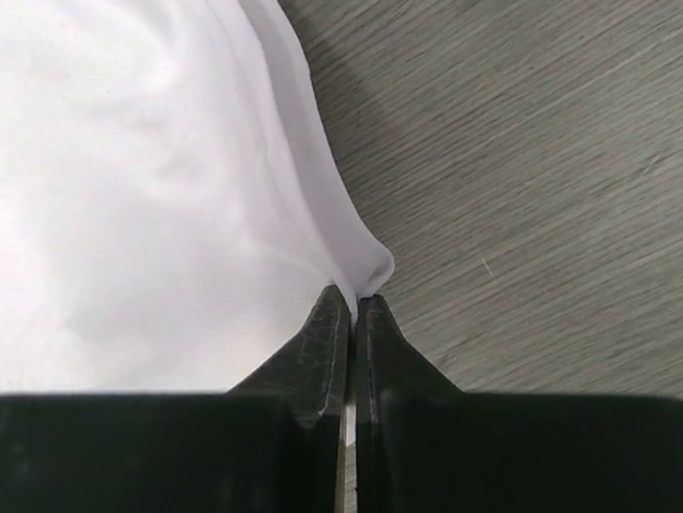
The 3D distance between point (63, 236) and point (231, 372) comes to 9.7 cm.
In this image, the depth of point (321, 340) is roughly 10.4 cm.
From the viewpoint of this photo, point (531, 227) is 20.4 cm away.
Measured from the camera, the closer of point (63, 236) and point (320, 63) is point (320, 63).
Looking at point (231, 372) and point (222, 125), the one further back is point (231, 372).
Between point (74, 58) and point (222, 125), the distance is 6.4 cm.
The 3D distance between point (321, 340) and point (531, 227) comes to 12.8 cm.
The range from the camera to point (74, 58) is 21.7 cm.
